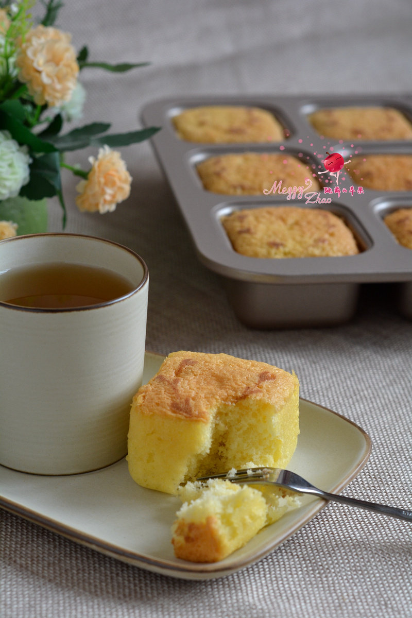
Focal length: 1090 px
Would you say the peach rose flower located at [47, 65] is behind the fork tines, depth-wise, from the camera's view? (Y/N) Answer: Y.
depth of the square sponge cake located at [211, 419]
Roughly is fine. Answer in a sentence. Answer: The camera is separated from the square sponge cake located at [211, 419] by 19 inches.
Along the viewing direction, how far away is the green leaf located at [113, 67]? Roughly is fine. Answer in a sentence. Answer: From where the picture was taken, the green leaf located at [113, 67] is about 28 inches away.
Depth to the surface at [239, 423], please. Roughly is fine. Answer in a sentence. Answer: The surface at [239, 423] has a depth from the camera of 19 inches.
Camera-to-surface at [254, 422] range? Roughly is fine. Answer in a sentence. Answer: In this image, the depth of the surface at [254, 422] is roughly 19 inches.
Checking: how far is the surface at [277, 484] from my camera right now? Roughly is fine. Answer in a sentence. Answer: The surface at [277, 484] has a depth from the camera of 19 inches.
